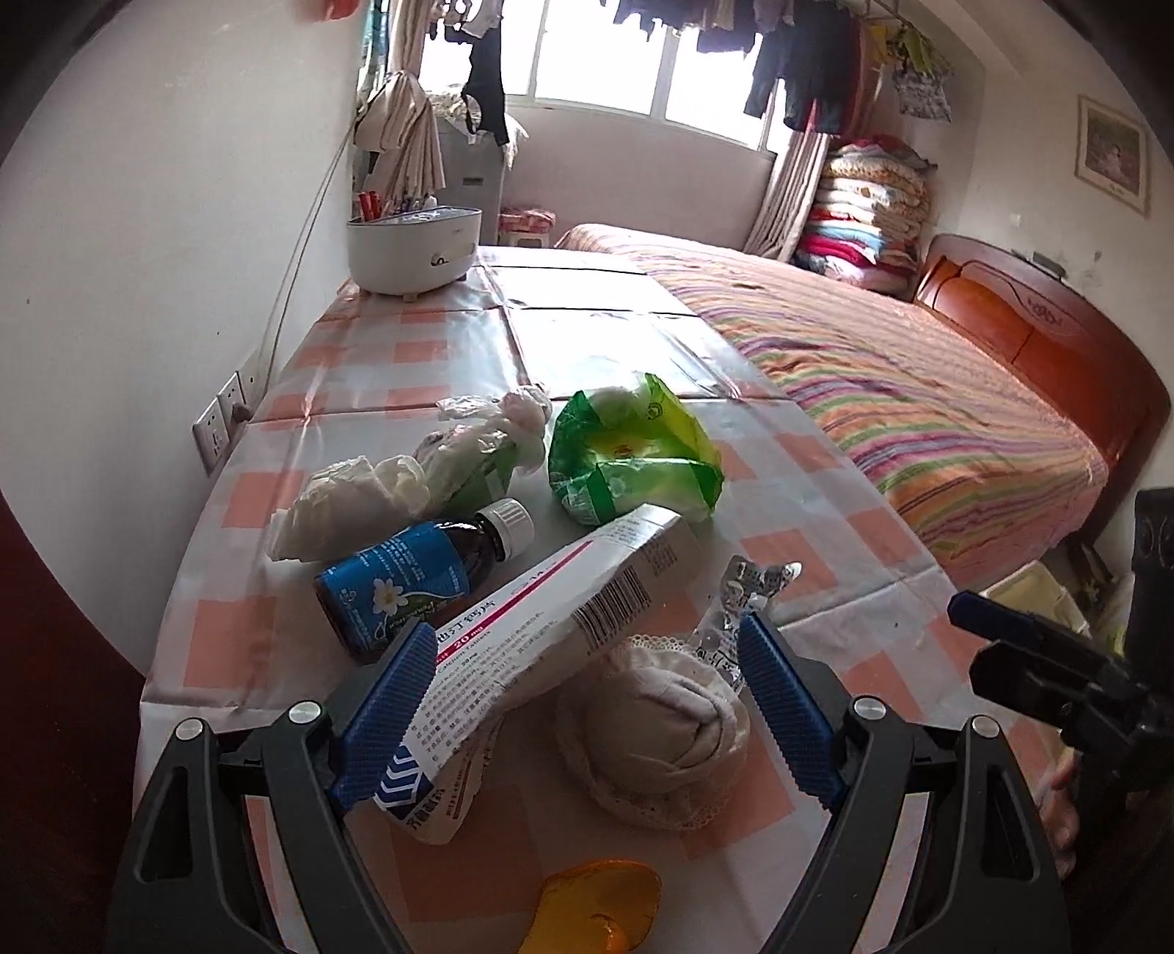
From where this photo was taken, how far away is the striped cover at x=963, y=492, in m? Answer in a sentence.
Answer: The estimated depth of the striped cover at x=963, y=492 from the camera is 0.41 m.
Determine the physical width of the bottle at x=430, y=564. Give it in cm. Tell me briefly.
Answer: The true width of the bottle at x=430, y=564 is 4 cm.
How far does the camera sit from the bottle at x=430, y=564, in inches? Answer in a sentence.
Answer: From the lens, the bottle at x=430, y=564 is about 7 in away.
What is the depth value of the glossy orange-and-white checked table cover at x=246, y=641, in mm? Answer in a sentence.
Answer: Measured from the camera, the glossy orange-and-white checked table cover at x=246, y=641 is 173 mm away.
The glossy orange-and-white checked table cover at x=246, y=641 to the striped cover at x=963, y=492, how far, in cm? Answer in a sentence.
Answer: The striped cover at x=963, y=492 lies at a distance from the glossy orange-and-white checked table cover at x=246, y=641 of about 69 cm.
